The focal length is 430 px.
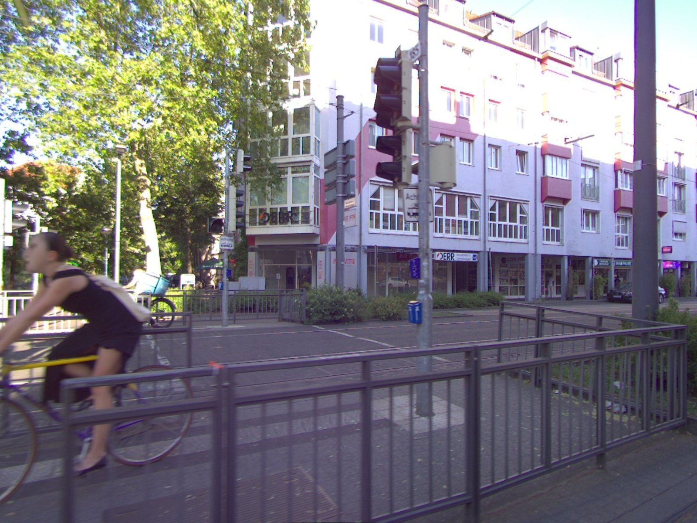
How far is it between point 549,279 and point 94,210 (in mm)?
33484

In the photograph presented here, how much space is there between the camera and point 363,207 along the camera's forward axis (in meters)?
22.4

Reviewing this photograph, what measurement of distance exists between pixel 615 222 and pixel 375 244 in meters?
21.6

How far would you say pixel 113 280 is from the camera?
2832 mm

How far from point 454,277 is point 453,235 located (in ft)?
32.1

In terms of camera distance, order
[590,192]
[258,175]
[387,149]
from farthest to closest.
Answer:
1. [590,192]
2. [258,175]
3. [387,149]

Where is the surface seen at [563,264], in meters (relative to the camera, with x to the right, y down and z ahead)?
(14.93, 0.19, 30.29)

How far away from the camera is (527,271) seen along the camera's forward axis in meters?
28.7

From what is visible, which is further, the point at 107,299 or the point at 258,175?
the point at 258,175

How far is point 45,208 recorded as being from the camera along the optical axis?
909 inches

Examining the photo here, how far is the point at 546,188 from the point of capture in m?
29.1

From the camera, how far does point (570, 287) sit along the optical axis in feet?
98.6

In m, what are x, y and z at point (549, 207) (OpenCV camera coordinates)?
(14.92, -3.85, 32.40)

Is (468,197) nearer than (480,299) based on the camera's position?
No

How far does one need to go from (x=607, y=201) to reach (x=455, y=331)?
29689mm

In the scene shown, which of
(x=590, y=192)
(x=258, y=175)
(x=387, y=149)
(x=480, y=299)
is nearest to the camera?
(x=387, y=149)

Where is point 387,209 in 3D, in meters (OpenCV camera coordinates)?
(2.09, -2.69, 23.20)

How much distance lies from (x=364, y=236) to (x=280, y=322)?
38.6ft

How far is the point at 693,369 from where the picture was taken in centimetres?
491

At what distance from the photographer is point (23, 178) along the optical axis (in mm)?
23040

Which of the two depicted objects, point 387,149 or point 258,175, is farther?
point 258,175

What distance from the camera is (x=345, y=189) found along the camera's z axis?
506 inches

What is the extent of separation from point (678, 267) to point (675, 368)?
52.2 meters
